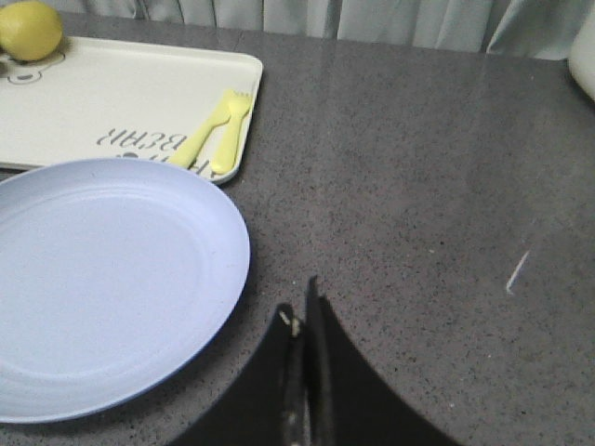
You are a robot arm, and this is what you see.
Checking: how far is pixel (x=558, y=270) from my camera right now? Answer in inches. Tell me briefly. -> Close to 14.9 inches.
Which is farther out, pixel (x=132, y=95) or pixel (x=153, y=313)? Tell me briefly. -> Pixel (x=132, y=95) is further away.
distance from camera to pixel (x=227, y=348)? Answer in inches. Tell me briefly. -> Roughly 12.1 inches.
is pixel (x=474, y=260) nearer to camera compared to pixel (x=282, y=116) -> yes
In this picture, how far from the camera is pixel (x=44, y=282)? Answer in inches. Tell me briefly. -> That's 13.2 inches.
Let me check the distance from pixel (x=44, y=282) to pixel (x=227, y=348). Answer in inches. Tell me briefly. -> About 5.7 inches, straight-line.
